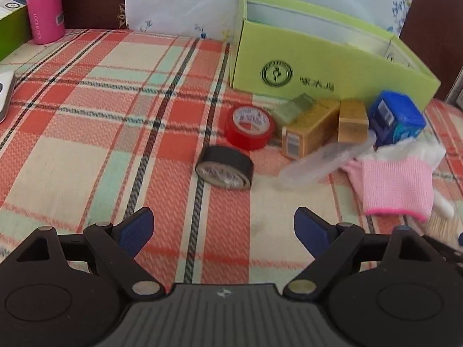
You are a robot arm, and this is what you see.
Does the black tape roll @ x=222, y=166 measure less than 60 mm from side to side?
Yes.
The lime green box @ x=291, y=47 or the black tape roll @ x=222, y=166, farther from camera? Reply in plain English.
the lime green box
